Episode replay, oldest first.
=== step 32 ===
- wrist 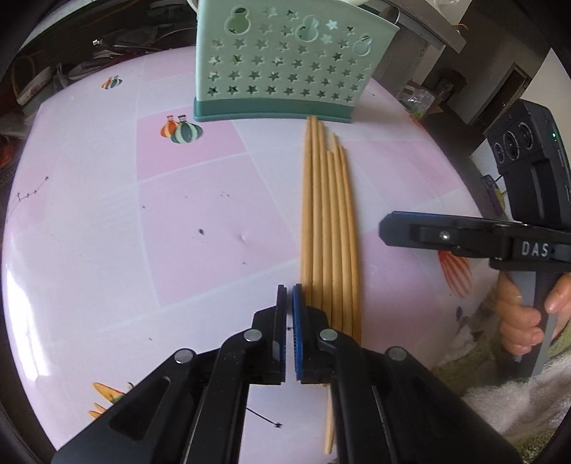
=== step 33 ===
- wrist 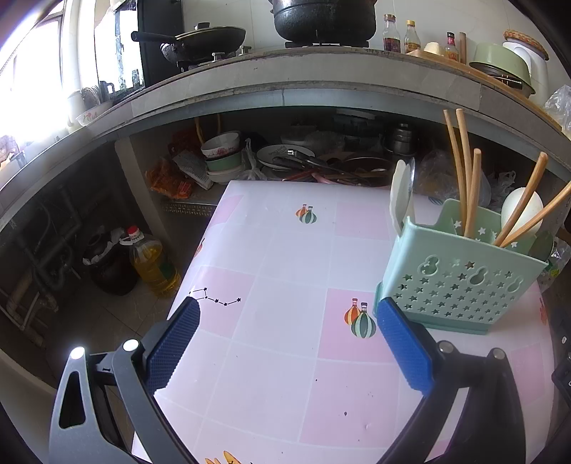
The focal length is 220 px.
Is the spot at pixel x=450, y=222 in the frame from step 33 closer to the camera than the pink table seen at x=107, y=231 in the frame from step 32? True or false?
False
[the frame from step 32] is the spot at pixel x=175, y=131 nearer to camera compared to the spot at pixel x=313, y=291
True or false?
False
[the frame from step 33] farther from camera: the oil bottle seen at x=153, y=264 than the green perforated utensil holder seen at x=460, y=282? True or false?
True
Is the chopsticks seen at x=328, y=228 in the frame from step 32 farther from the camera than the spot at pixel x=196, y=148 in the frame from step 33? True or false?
False
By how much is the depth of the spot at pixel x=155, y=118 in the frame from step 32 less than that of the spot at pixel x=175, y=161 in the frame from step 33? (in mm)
557
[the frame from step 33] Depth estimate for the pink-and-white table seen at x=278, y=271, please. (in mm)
309
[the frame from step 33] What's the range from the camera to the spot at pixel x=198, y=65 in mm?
515
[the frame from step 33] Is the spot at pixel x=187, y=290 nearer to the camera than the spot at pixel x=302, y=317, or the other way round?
spot at pixel x=302, y=317
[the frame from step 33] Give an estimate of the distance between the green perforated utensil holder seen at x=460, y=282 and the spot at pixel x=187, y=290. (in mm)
343
